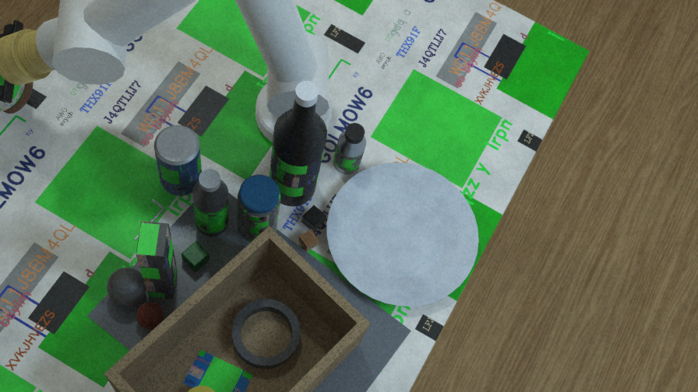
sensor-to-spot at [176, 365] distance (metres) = 1.26
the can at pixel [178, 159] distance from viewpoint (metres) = 1.26
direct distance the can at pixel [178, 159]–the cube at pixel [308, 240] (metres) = 0.24
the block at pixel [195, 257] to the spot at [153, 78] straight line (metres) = 0.34
